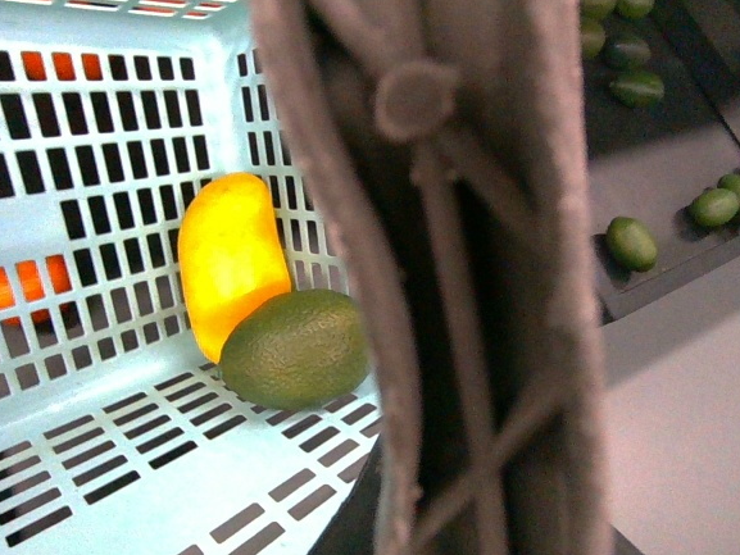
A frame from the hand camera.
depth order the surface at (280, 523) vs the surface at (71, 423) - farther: the surface at (71, 423)
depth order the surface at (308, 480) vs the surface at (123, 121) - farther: the surface at (123, 121)
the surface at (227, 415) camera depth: 28.4 cm
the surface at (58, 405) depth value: 29.3 cm
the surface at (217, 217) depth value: 29.6 cm
